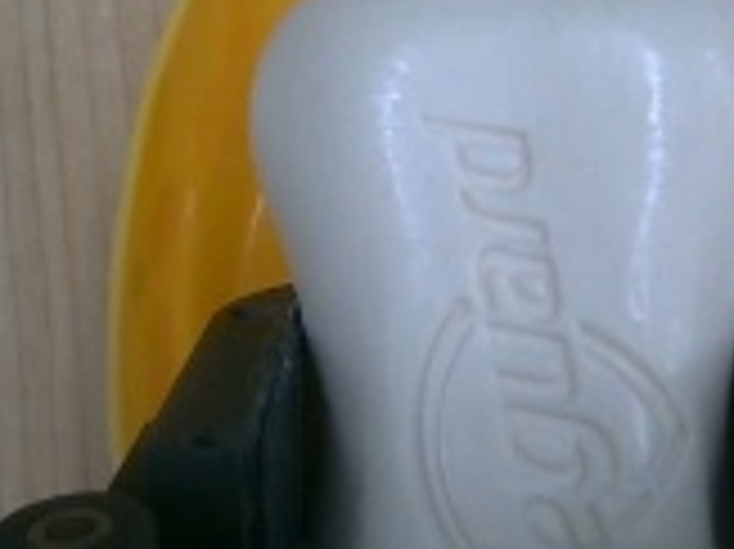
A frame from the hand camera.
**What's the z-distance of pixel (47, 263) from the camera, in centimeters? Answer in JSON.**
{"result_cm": 15.6}

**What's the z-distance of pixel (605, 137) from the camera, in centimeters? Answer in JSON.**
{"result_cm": 6.9}

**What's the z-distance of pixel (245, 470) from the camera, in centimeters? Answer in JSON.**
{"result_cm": 6.6}

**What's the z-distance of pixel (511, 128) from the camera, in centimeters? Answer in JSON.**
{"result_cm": 6.9}

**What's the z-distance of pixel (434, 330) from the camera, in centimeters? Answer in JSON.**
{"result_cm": 6.9}

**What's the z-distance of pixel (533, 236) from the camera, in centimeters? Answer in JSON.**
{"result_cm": 6.9}

